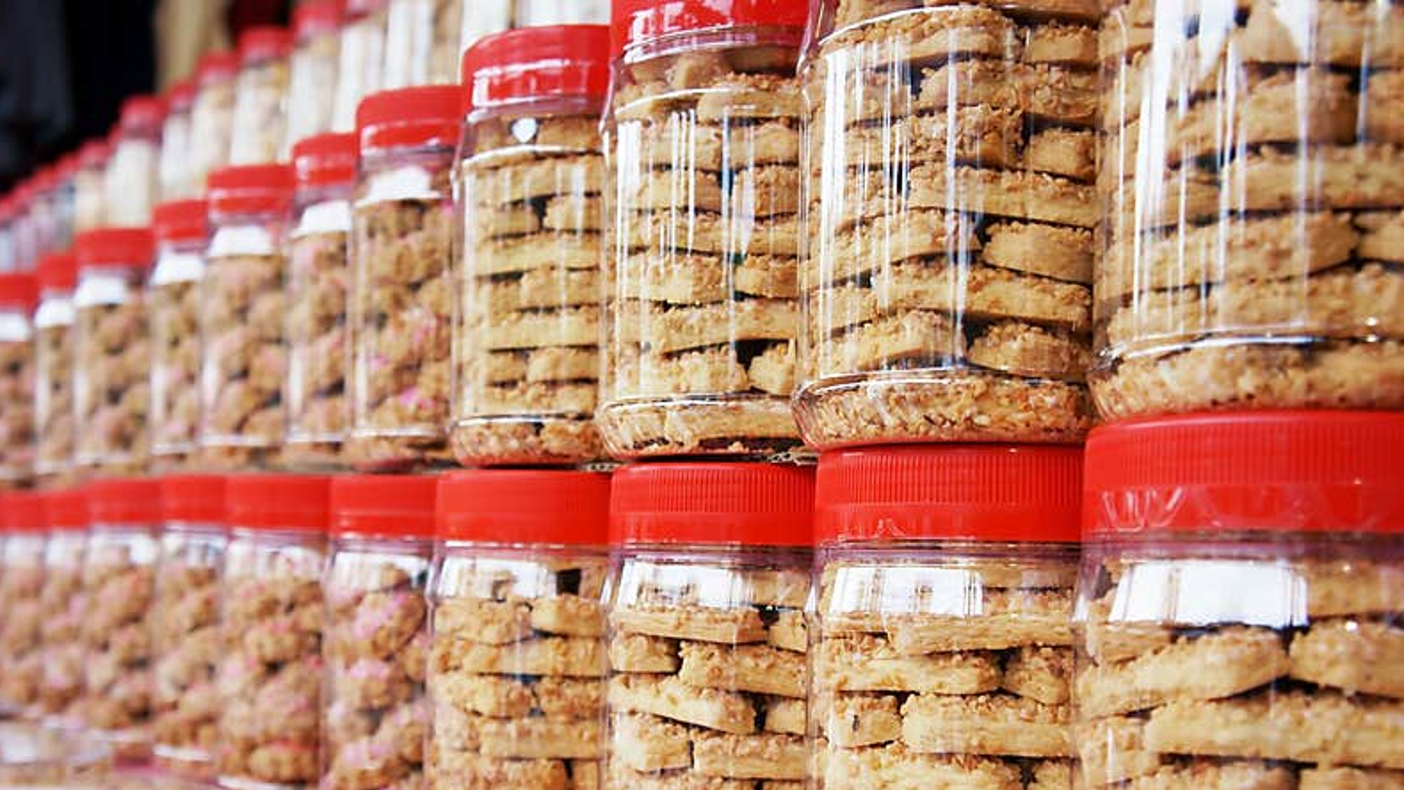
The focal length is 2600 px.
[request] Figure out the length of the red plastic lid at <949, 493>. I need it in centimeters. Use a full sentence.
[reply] The maximum extent of the red plastic lid at <949, 493> is roughly 8.1 cm.
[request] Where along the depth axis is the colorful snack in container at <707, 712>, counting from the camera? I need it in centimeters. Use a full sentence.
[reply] Along the camera's viewing axis, the colorful snack in container at <707, 712> is 88.6 cm out.
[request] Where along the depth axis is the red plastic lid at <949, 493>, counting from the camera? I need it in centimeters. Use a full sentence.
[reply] The range from the camera to the red plastic lid at <949, 493> is 79.6 cm.
